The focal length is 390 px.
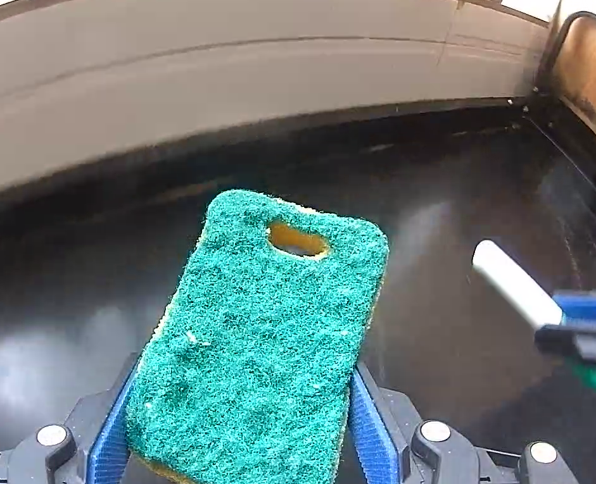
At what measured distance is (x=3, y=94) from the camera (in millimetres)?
173

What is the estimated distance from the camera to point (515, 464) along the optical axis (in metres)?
0.074

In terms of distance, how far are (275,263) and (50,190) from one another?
0.672 feet

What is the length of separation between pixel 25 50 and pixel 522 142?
57.8 centimetres

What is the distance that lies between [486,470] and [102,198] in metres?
0.281

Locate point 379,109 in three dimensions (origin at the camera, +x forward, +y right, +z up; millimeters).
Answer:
(358, 81, 128)

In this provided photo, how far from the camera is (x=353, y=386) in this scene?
0.328ft

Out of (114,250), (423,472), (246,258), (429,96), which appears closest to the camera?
(423,472)

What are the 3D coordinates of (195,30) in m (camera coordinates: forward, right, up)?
(0.217, -0.061, 0.137)

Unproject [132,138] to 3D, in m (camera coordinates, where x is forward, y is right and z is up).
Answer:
(0.254, -0.117, 0.076)

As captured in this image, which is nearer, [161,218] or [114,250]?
[114,250]

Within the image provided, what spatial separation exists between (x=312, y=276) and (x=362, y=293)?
0.016m

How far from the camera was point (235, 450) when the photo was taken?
83mm

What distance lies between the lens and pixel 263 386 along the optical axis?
94 mm

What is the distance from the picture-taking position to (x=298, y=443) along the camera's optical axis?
0.087 meters

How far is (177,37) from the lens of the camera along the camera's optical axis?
0.214m

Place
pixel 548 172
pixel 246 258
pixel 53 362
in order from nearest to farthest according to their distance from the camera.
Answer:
pixel 246 258 < pixel 53 362 < pixel 548 172

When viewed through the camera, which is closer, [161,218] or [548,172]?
[161,218]

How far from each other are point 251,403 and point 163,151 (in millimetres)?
225

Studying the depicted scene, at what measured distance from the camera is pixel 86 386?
7.49 inches

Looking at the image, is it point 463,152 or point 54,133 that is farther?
point 463,152

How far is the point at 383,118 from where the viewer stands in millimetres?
357

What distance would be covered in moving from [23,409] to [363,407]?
200mm
